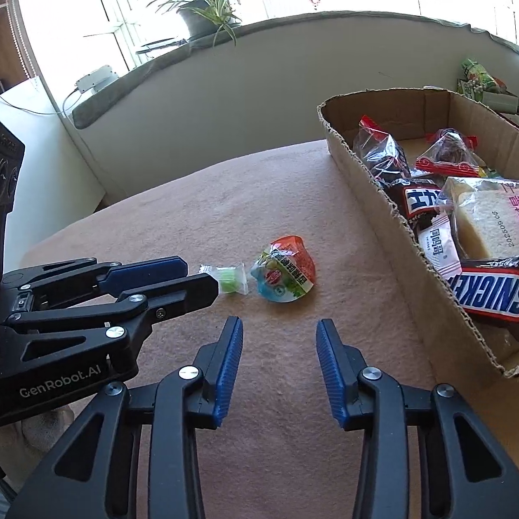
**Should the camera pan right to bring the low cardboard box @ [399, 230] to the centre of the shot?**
yes

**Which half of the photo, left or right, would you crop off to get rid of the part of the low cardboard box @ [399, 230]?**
right

